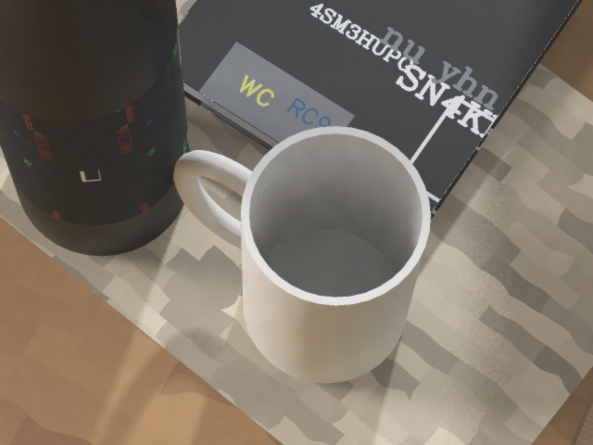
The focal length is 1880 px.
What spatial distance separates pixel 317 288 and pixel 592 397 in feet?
0.407

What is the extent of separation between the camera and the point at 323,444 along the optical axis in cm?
77.9

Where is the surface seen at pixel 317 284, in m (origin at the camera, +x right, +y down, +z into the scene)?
(0.009, 0.026, 0.798)

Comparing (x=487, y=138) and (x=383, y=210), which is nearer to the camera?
(x=383, y=210)

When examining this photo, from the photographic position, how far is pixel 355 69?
81.8cm

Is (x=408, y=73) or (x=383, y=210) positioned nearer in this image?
(x=383, y=210)

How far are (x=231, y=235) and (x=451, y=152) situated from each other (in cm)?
10.4

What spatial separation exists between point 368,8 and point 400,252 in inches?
4.75

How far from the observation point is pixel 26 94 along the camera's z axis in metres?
0.644

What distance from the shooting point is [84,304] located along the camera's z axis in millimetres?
798

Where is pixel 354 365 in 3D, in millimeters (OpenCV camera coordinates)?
(24, 58, 768)

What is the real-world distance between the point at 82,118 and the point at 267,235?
139mm

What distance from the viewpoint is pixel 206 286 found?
80.1cm

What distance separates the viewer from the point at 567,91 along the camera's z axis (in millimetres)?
834

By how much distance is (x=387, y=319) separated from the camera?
72.5cm

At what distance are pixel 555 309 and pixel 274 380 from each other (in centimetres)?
12.3

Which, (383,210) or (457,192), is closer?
(383,210)

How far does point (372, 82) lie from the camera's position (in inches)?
32.12

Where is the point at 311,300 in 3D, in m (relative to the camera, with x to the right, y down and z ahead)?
(0.006, 0.028, 0.682)

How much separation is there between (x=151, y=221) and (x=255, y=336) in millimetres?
65

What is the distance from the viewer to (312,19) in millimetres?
825
